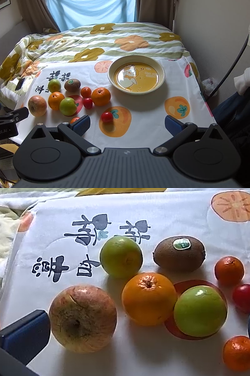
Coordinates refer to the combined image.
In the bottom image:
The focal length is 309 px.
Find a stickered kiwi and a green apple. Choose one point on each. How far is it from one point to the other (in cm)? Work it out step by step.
Stickered kiwi: pixel (179, 254), depth ≈ 37.5 cm
Green apple: pixel (200, 311), depth ≈ 30.5 cm
Offset across the image ≈ 5.7 cm
Depth offset = 37.5 − 30.5 = 7.0 cm
Distance = √(offset across the image² + depth offset²) = √(5.7² + 7.0²) = 9.0 cm
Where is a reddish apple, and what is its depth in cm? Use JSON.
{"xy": [83, 318], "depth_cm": 28.7}
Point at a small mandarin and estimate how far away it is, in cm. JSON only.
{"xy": [240, 352], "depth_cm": 27.9}
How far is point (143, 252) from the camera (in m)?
0.43
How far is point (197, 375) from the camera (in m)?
0.30
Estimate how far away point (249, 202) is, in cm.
48.8
